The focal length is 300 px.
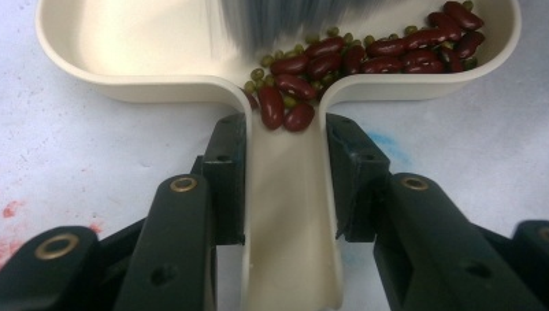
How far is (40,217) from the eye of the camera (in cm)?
10.6

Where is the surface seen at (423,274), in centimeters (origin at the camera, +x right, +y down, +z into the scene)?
(2.6, 2.1, 5.2)

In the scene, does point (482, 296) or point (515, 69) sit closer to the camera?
point (482, 296)

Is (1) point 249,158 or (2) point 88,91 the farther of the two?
(2) point 88,91

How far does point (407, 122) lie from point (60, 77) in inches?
5.61

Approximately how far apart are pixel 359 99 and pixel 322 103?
0.020 m

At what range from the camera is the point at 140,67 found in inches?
4.45

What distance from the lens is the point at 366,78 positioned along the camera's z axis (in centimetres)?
9.2

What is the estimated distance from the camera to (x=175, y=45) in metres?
0.117

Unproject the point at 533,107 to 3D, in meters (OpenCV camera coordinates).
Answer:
(0.104, -0.019, 0.120)

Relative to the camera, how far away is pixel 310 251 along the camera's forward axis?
0.093 metres

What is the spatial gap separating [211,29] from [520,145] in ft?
0.426

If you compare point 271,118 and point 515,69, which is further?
point 515,69

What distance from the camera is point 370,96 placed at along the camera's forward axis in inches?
4.10

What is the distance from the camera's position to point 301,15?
0.116 metres

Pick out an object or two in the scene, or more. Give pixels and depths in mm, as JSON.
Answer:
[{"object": "cream dustpan", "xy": [149, 56], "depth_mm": 115}]

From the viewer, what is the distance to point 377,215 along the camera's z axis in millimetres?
74

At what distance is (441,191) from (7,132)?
0.497 feet
